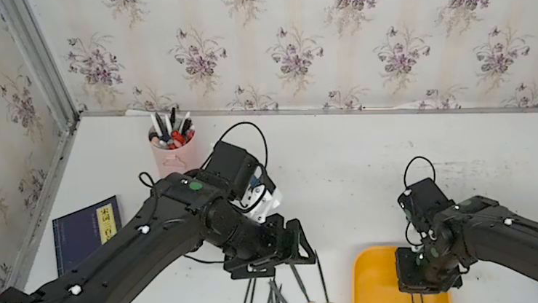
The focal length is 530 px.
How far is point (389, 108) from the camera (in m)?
1.273
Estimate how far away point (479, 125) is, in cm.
125.9
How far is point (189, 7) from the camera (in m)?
1.071
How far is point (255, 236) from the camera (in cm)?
73.1
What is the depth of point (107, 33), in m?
1.106
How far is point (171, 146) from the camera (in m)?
1.003
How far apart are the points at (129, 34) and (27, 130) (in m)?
0.291
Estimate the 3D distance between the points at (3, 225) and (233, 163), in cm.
59.7
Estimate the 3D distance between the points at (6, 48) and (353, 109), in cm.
74.8
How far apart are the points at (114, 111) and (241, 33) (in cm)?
37.3
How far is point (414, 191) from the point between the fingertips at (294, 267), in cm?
21.6
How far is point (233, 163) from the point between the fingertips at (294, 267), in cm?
22.1
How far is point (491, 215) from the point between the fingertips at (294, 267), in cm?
30.8
